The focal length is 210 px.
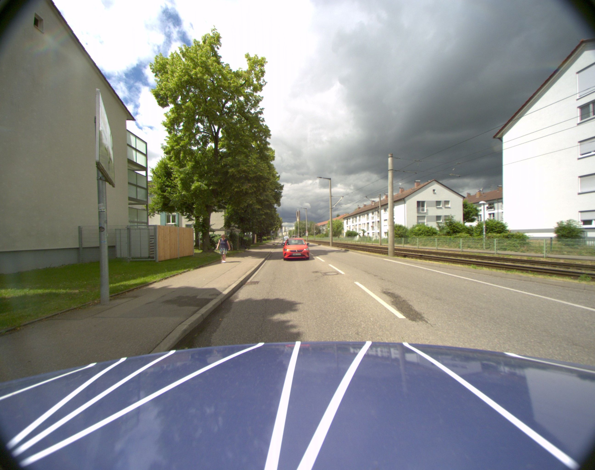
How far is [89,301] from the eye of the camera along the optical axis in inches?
195

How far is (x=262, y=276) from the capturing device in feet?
29.9

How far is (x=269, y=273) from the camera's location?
9.79 metres

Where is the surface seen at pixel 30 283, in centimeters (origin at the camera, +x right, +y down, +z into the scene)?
(-849, 144, 660)

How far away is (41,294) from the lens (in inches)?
221

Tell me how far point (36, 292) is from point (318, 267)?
9.67 m

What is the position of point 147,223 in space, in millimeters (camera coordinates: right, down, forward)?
(-11636, -1047, 16060)

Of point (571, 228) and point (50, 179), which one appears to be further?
point (571, 228)

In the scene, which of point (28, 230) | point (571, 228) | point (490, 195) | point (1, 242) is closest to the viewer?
point (1, 242)

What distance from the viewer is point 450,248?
60.3 ft

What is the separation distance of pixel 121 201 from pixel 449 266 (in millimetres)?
18879

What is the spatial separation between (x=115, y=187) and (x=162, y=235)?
514cm

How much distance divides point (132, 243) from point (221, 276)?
21.1ft

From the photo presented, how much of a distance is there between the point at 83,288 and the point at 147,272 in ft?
7.87

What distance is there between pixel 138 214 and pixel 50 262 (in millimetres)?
6535

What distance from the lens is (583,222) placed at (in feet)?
53.4

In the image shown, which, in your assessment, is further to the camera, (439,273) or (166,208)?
(166,208)

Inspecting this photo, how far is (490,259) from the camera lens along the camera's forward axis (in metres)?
12.3

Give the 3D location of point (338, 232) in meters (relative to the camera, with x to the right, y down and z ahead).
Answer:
(14.64, -1.84, 77.53)

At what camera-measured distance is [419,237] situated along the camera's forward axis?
26051 mm

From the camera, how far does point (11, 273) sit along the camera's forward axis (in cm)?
799

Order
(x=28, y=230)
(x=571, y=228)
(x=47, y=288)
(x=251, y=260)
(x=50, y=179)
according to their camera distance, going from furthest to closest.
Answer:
(x=571, y=228)
(x=251, y=260)
(x=50, y=179)
(x=28, y=230)
(x=47, y=288)

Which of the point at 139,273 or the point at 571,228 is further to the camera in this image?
the point at 571,228
